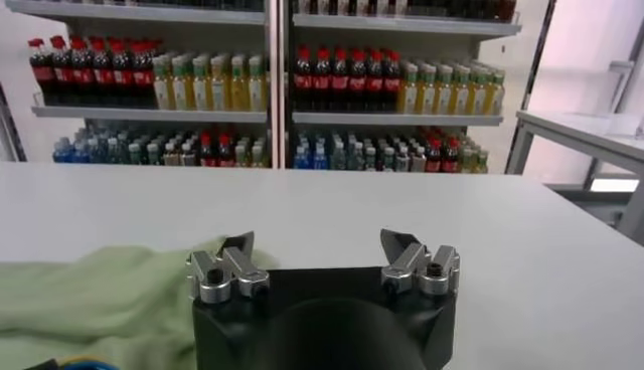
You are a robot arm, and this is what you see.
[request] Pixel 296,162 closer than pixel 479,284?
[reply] No.
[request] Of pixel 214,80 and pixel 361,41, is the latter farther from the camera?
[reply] Yes.
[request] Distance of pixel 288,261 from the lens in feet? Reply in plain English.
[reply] Seen from the camera, pixel 288,261 lies at a depth of 1.1 ft.
